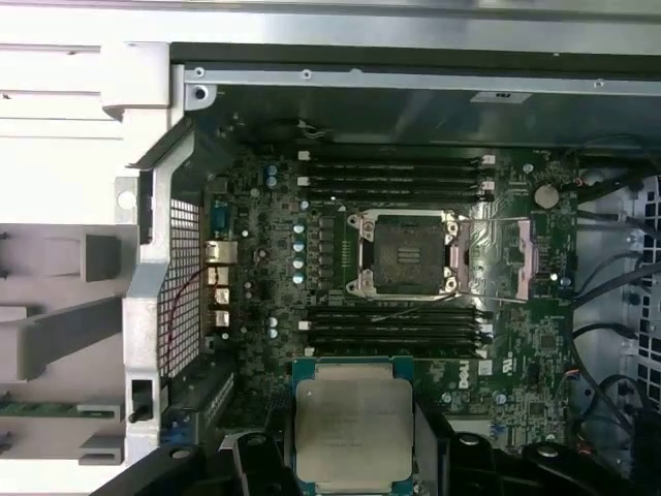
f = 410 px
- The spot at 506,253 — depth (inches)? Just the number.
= 13.6
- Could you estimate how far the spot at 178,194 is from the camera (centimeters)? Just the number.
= 26.1
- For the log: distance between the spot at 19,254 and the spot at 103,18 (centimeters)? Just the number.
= 21.9
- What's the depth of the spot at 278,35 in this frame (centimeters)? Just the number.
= 35.3
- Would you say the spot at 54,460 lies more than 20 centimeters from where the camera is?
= yep
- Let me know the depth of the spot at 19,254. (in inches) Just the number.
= 13.8
